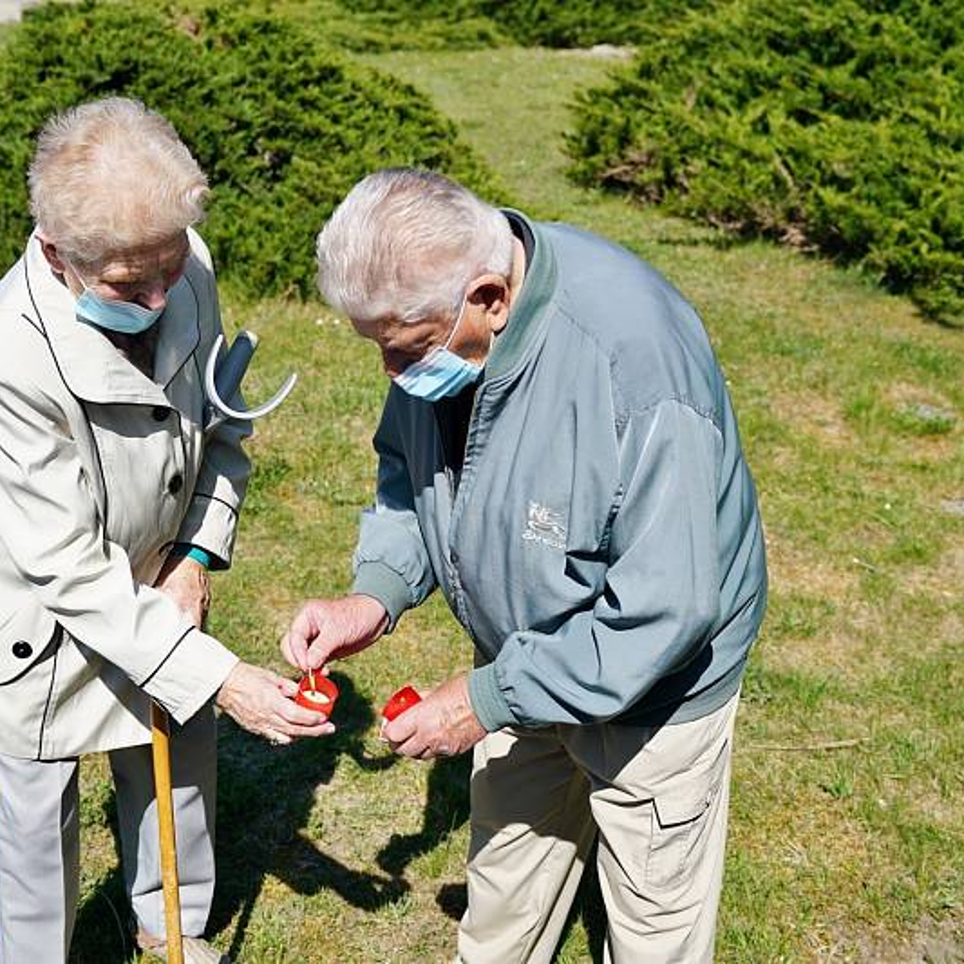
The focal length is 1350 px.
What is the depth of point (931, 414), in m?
6.98
